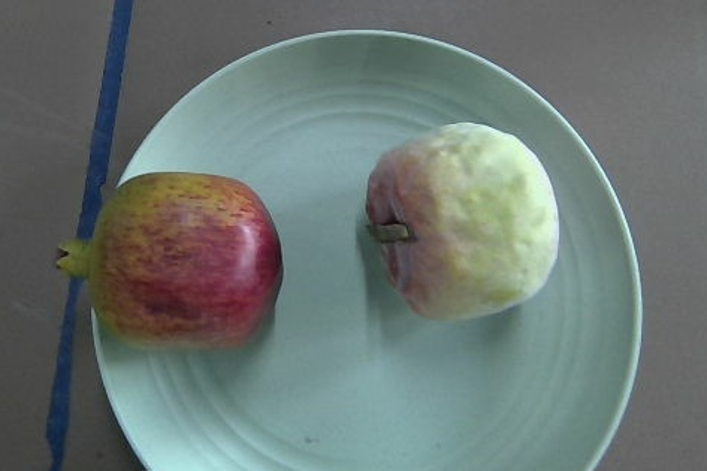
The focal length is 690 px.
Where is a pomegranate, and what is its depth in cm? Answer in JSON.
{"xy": [187, 259], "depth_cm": 25.1}
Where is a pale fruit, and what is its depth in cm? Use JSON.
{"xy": [471, 220], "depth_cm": 25.1}
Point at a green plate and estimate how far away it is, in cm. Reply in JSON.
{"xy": [407, 452], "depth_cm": 29.5}
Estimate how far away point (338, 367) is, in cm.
30.7
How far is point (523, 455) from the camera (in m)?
0.285
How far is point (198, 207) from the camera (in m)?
0.257
